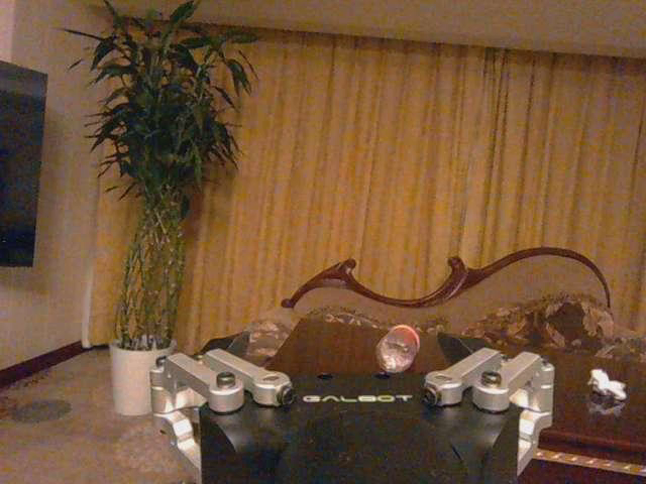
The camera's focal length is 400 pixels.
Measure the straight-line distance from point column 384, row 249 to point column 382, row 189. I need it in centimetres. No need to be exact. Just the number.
40
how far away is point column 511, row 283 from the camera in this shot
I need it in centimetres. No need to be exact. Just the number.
204
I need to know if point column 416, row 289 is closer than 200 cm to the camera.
No.
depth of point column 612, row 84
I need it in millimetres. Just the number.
2546
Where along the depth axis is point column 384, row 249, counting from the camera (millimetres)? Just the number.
2661
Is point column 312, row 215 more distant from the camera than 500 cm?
No.
